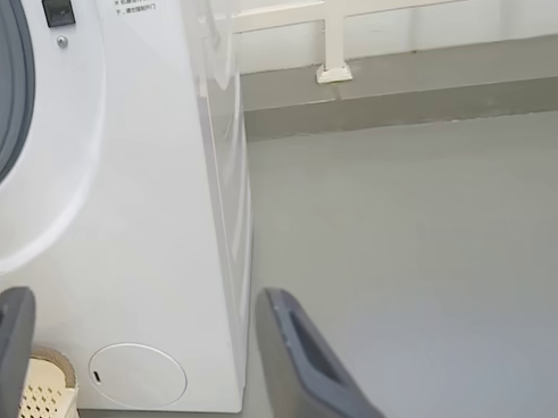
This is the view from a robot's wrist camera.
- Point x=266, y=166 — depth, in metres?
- About 1.112 m
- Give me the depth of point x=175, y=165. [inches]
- About 17.2 in
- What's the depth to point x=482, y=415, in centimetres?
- About 60.5 cm
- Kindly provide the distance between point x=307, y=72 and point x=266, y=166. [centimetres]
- About 25.4 cm
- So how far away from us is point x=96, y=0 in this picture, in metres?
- About 0.367 m
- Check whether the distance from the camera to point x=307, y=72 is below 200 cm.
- Yes
